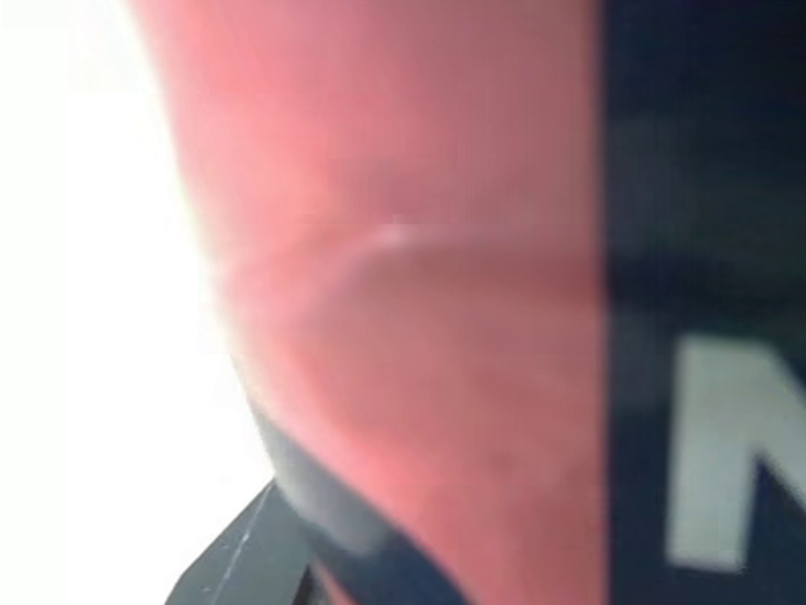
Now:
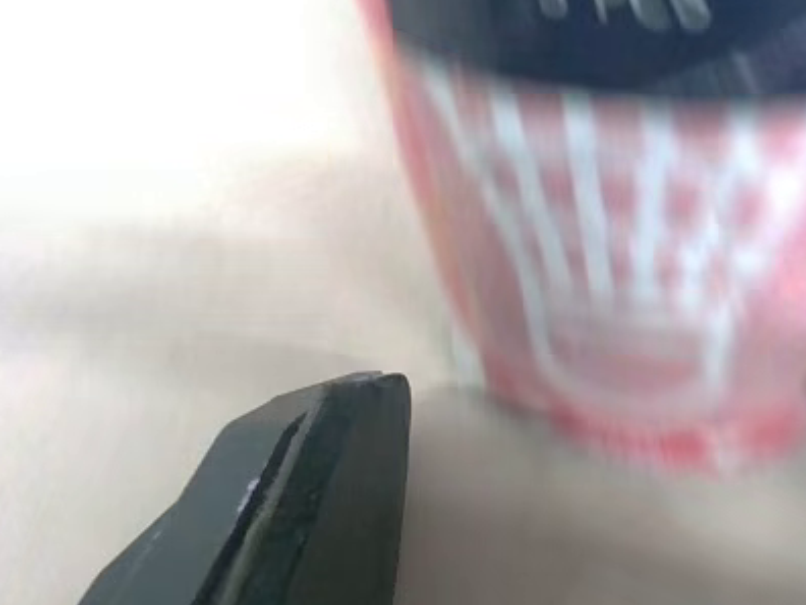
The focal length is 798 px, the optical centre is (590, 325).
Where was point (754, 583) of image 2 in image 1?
out of view
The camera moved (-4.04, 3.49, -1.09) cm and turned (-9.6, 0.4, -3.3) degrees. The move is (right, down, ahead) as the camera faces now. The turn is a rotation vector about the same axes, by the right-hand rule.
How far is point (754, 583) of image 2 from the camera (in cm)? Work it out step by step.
In image 1: out of view, so can't triangulate
Depth ≈ 9.0 cm
